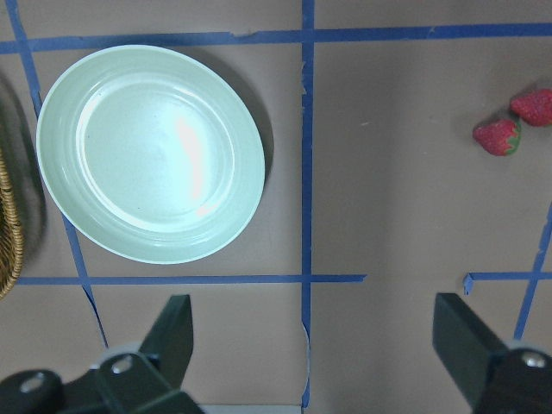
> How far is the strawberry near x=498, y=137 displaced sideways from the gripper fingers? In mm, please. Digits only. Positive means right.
163
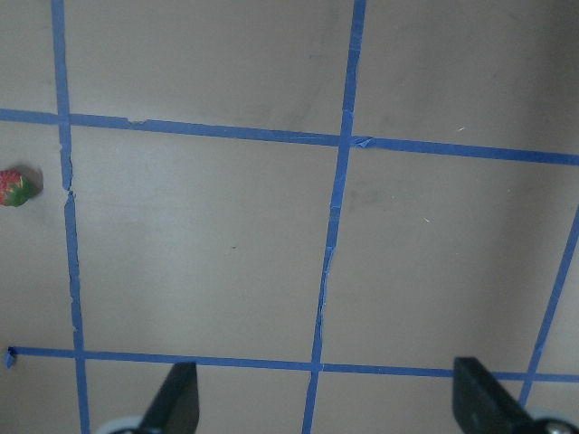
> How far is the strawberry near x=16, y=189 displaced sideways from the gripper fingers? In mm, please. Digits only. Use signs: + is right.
-244
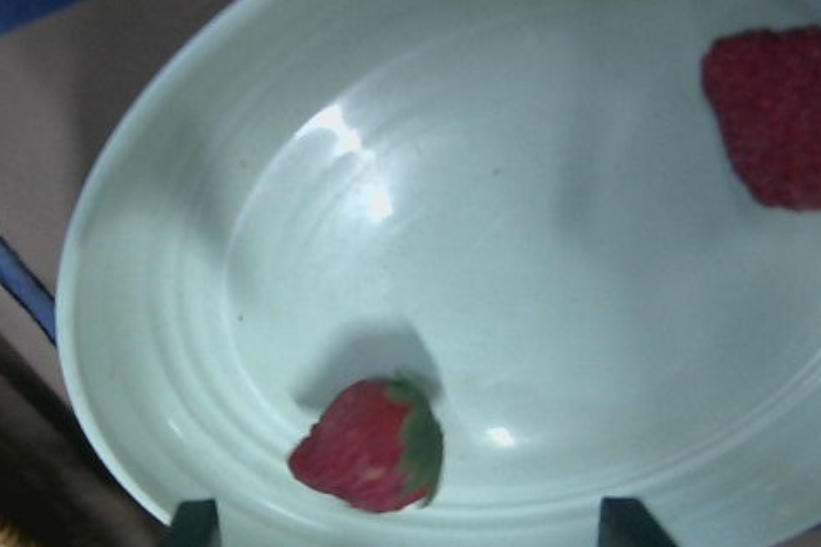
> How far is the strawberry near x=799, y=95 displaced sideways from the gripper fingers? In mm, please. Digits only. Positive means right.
60
